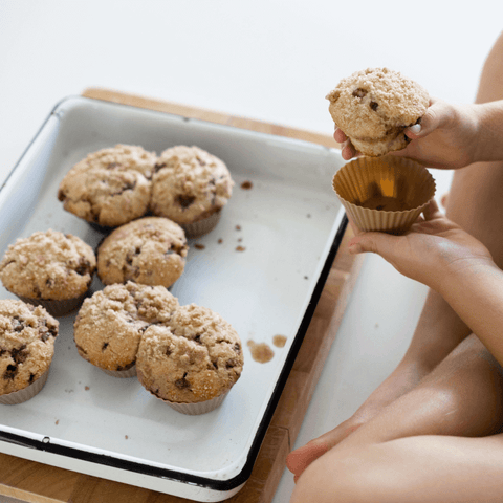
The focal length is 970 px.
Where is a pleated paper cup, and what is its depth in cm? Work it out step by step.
Position in the image: (384, 192)
Opposite edges: (333, 189), (434, 195)
Apparent size = sqrt((434 - 333)^2 + (195 - 189)^2) = 101 px
Real size: about 7.2 cm
Depth = focal length * real size / apparent size = 970 * 7.2 / 101 = 69.1 cm
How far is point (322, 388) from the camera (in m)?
0.729
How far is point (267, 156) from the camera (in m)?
0.819
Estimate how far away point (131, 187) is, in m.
0.767
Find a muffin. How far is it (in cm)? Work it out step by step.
Position in the image: (191, 359)
Opposite edges: (152, 393), (231, 326)
Apparent size = sqrt((231 - 152)^2 + (393 - 326)^2) = 104 px
Real size: about 7.0 cm
Depth = focal length * real size / apparent size = 970 * 7.0 / 104 = 65.3 cm
